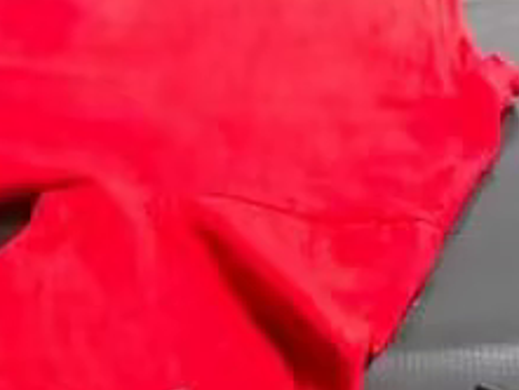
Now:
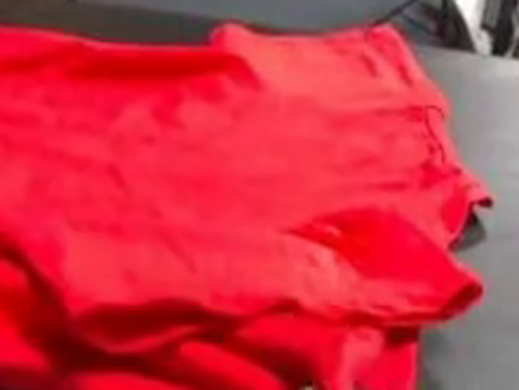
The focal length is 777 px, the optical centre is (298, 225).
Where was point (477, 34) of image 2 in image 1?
out of view
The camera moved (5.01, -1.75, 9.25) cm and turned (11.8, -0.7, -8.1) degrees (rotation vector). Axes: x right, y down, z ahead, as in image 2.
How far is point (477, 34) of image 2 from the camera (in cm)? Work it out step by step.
In image 1: out of view, so can't triangulate
Depth by eye ≈ 307.9 cm
